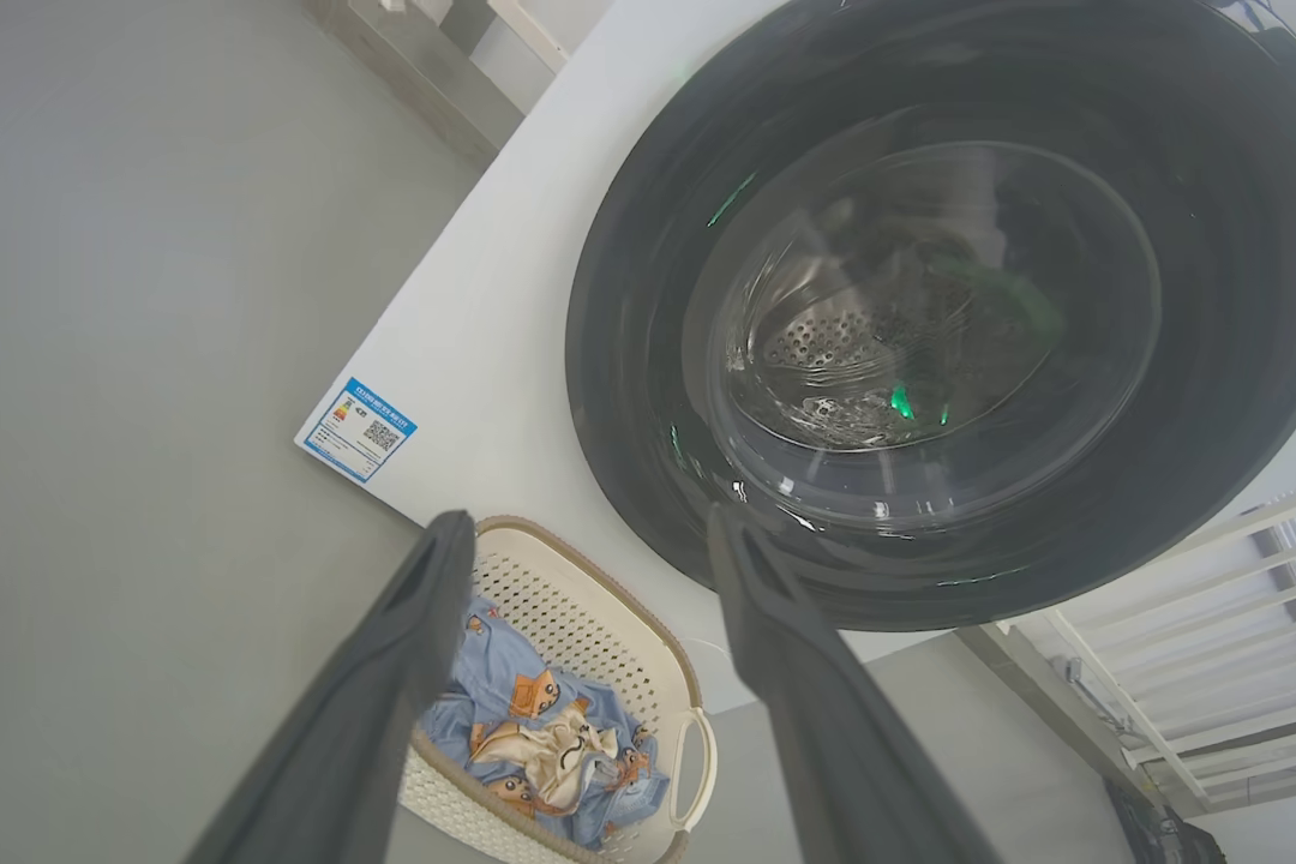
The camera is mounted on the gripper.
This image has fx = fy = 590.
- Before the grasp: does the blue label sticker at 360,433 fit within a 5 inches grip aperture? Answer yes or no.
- yes
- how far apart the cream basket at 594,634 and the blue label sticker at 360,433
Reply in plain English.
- Straight-line distance, the cream basket at 594,634 to the blue label sticker at 360,433: 11.6 inches.
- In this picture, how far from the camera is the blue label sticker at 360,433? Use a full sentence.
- The camera's distance to the blue label sticker at 360,433 comes out to 20.2 inches.
